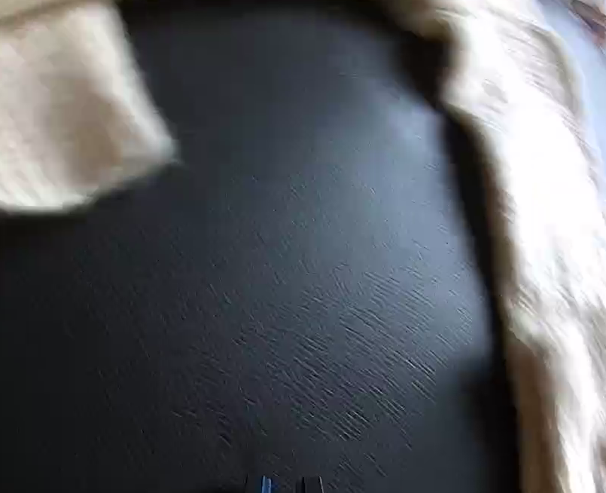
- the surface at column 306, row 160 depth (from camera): 16 cm
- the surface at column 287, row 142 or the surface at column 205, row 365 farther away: The surface at column 287, row 142
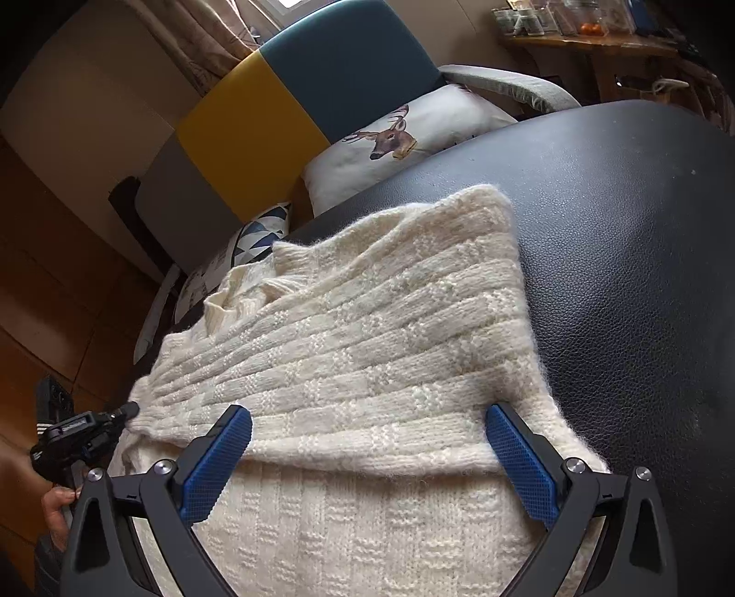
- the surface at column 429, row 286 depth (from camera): 13 cm
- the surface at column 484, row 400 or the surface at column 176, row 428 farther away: The surface at column 176, row 428
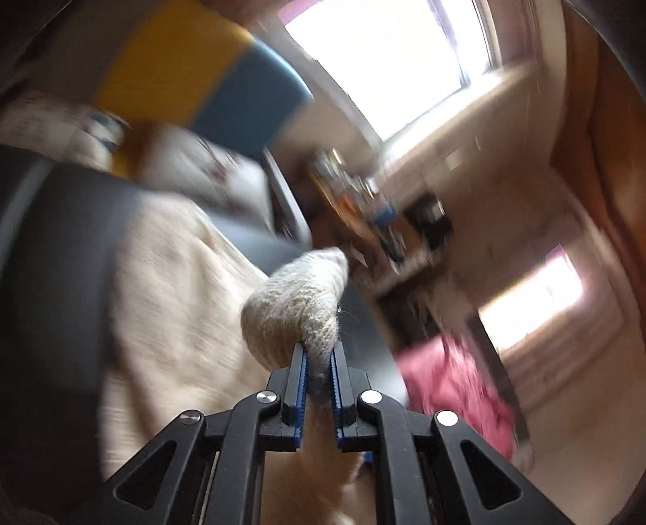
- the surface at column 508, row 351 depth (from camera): 220 cm
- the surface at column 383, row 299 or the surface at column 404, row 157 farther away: The surface at column 383, row 299
